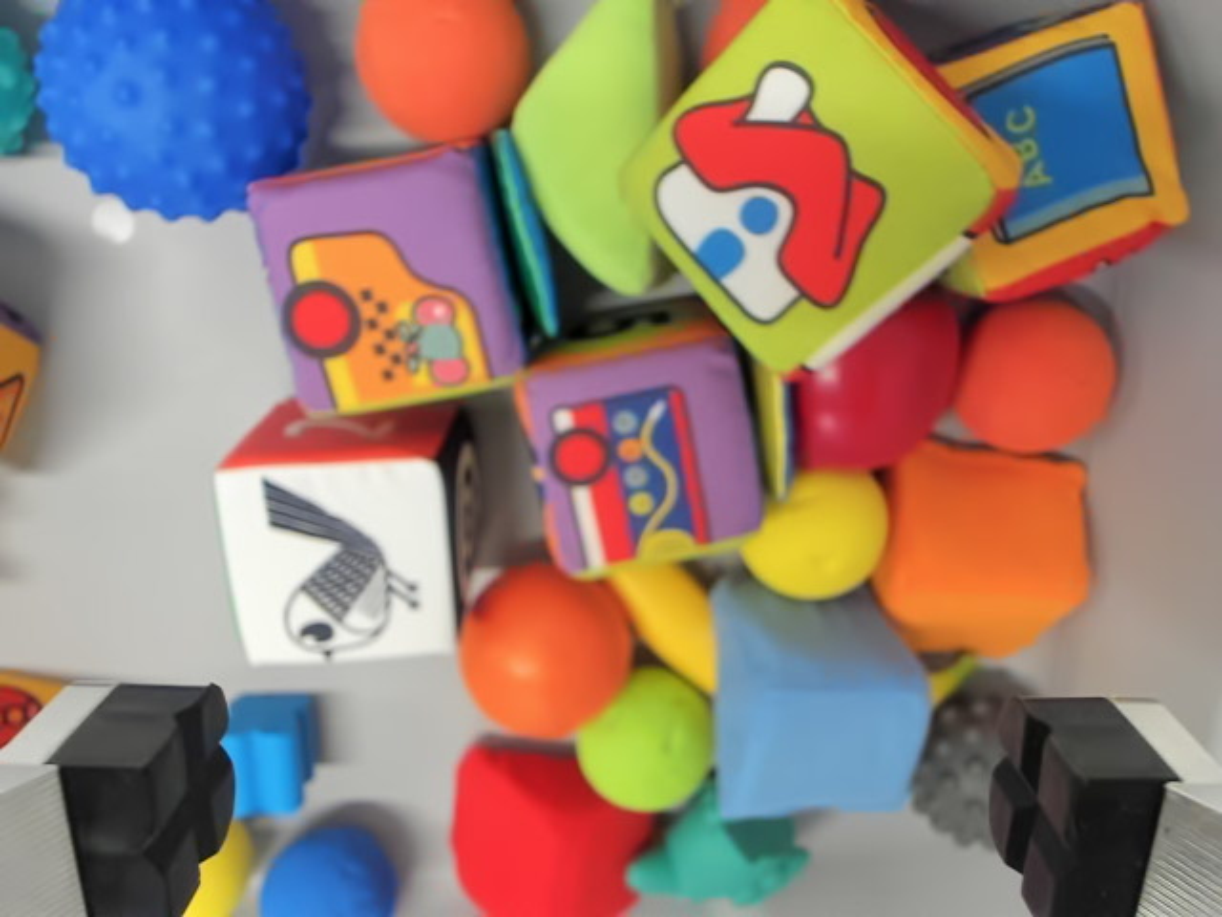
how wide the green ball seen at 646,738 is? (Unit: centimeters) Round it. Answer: roughly 6 centimeters
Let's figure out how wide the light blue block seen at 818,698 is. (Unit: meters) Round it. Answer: roughly 0.08 meters
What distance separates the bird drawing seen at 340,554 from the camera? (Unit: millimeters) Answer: roughly 344 millimeters
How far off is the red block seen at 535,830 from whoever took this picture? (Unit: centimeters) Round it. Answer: roughly 42 centimeters
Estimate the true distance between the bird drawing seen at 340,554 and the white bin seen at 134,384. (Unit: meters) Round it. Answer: roughly 0.13 meters
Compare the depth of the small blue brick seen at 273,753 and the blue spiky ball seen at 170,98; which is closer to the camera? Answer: the blue spiky ball
